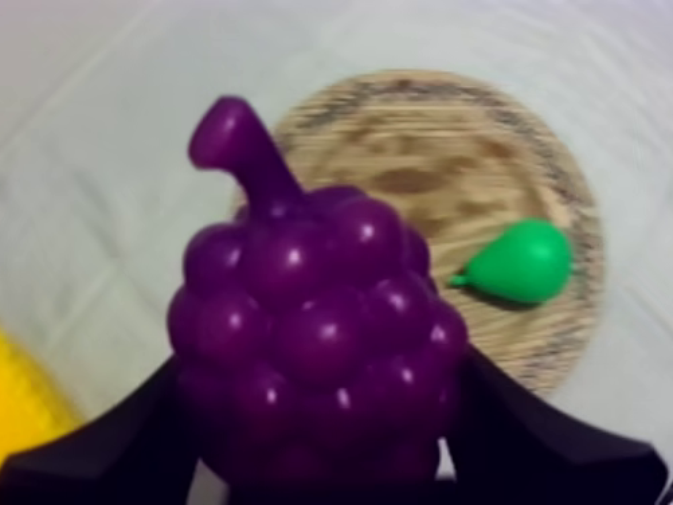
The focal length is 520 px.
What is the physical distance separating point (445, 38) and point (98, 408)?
0.488 m

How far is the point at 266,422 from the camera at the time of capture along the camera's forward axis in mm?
99

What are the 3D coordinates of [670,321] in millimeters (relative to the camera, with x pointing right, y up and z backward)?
(314, -63, -409)

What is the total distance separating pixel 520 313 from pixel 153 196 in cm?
34.3

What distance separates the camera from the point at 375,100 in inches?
18.22

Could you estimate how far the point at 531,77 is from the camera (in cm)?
47.8

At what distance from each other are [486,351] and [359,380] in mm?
339

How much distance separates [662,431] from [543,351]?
0.151 metres

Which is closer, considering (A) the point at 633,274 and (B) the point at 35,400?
(B) the point at 35,400

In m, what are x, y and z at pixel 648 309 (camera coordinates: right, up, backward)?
(0.287, -0.051, -0.413)

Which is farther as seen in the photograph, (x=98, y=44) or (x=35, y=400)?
(x=98, y=44)

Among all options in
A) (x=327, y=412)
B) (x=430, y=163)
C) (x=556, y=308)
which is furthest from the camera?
(x=430, y=163)

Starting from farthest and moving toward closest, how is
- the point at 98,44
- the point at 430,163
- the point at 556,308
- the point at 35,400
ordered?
the point at 98,44, the point at 430,163, the point at 556,308, the point at 35,400

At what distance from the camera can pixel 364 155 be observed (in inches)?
18.02

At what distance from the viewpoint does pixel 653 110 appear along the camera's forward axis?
466 millimetres

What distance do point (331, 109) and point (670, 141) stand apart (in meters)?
0.358

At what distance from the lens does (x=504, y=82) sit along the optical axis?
477 millimetres

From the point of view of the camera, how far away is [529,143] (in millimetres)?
447

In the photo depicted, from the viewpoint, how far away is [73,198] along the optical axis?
46.3cm

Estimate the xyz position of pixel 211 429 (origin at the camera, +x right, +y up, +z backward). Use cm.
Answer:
(-2.7, -3.9, -10.7)

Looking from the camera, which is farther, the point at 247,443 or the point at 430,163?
the point at 430,163

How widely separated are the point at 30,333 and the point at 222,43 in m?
0.350

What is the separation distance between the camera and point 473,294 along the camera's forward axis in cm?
42.5
